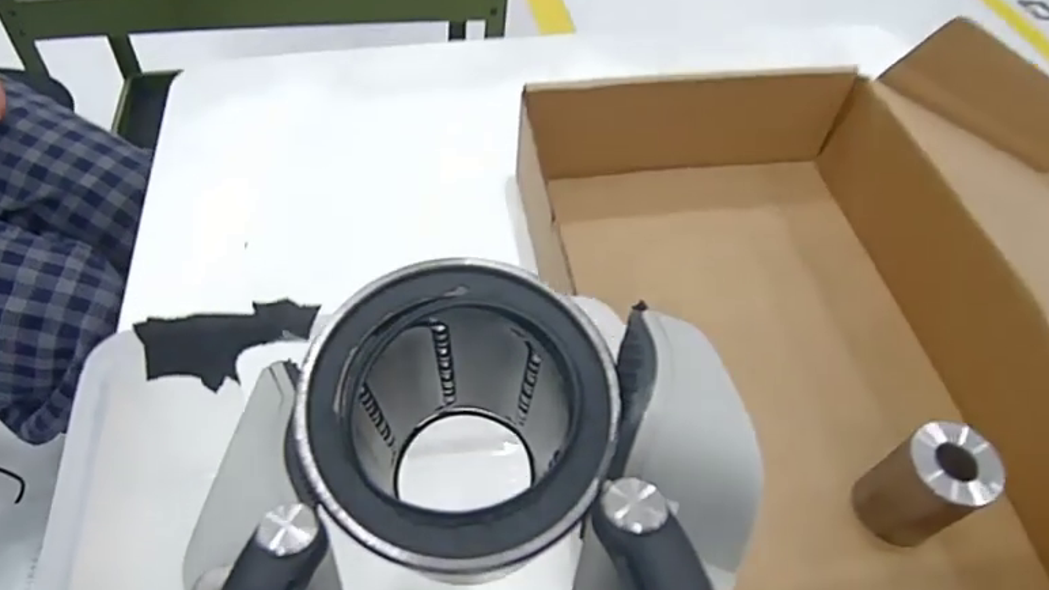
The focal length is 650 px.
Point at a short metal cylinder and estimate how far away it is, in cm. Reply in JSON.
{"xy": [927, 484], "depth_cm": 25.4}
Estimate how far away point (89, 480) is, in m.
0.219
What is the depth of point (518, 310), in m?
0.112
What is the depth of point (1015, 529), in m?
0.292
